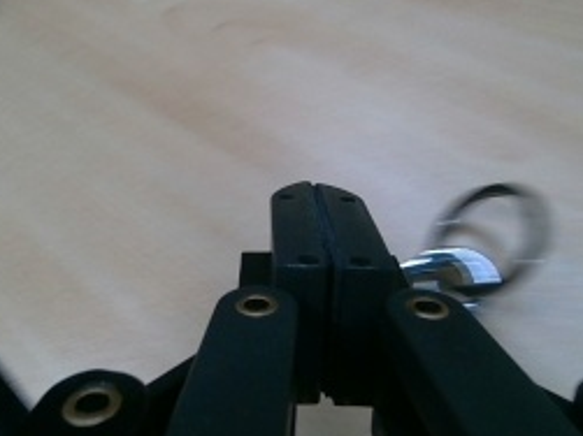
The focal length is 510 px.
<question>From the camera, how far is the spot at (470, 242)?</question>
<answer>roughly 0.136 meters</answer>
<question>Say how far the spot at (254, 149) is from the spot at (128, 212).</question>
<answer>roughly 0.046 meters</answer>
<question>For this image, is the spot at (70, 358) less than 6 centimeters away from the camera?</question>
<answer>no</answer>
